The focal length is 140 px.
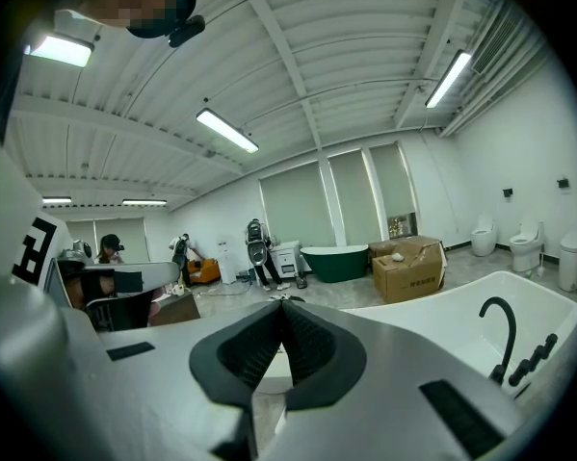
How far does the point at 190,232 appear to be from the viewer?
13.622ft

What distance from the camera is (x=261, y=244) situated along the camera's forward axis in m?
2.416

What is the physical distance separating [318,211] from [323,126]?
1.671 metres

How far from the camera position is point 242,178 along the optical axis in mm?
3511

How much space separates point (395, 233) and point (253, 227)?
2.781 meters

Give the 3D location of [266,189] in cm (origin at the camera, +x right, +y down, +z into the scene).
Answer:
(-53.7, -101.1, 344.1)

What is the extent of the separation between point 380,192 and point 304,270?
2.239 meters

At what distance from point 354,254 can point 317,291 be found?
0.840m

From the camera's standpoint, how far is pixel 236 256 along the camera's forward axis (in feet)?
11.905

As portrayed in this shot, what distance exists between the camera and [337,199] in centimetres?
288.7

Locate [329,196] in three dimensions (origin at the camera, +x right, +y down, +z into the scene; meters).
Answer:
(0.864, -0.703, 2.936)

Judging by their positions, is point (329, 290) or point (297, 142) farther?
point (297, 142)

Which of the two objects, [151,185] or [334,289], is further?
[151,185]

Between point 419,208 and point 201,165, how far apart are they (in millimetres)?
4555

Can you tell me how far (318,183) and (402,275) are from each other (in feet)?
7.728

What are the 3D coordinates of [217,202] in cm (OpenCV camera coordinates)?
(-198.1, -78.2, 376.1)

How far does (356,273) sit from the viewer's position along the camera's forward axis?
90.96 inches

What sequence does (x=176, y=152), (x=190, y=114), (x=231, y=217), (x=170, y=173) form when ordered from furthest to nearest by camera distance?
(x=231, y=217) → (x=170, y=173) → (x=176, y=152) → (x=190, y=114)

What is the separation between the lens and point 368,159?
2599mm

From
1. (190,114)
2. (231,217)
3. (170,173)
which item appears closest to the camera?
(190,114)

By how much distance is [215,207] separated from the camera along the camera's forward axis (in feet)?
12.415

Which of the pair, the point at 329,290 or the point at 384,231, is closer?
the point at 329,290

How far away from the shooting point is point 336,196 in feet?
9.482
